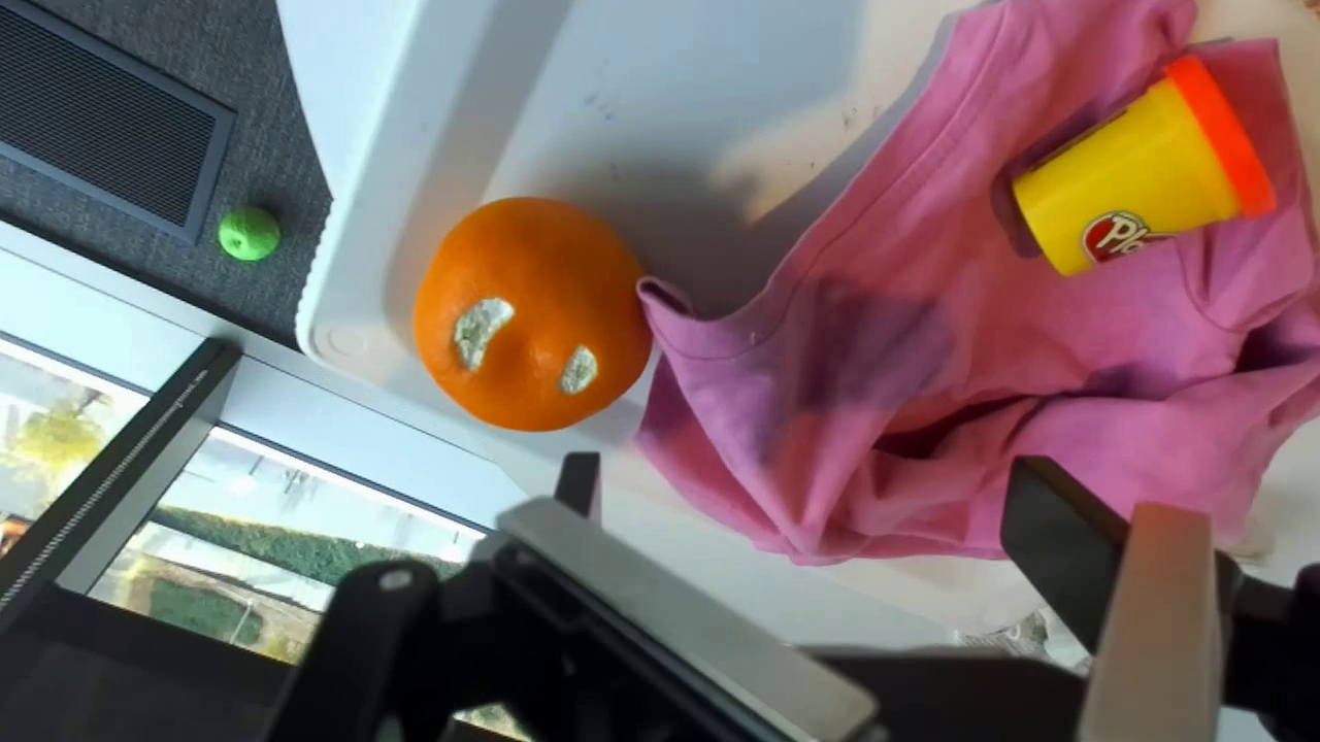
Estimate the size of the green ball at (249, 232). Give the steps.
True span: about 8.6 cm
Endpoints: (249, 205), (249, 262)
Span in pixels = 262 - 205 = 57 px
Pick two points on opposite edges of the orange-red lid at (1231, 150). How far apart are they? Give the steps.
True span: about 4.8 cm
Endpoints: (1181, 58), (1265, 213)
Span in pixels = sqrt((1265 - 1181)^2 + (213 - 58)^2) = 176 px
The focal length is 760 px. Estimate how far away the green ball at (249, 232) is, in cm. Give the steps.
Distance = focal length * true span / span in pixels = 760 * 8.6 / 57 = 114.7 cm
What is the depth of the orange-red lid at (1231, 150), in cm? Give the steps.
Distance = focal length * true span / span in pixels = 760 * 4.8 / 176 = 20.7 cm
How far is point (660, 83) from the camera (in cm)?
24.1
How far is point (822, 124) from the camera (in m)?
0.250
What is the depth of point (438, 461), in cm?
143.6
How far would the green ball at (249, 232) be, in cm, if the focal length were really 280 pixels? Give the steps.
Distance = focal length * true span / span in pixels = 280 * 8.6 / 57 = 42.2 cm
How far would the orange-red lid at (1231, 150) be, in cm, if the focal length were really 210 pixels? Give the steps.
Distance = focal length * true span / span in pixels = 210 * 4.8 / 176 = 5.7 cm
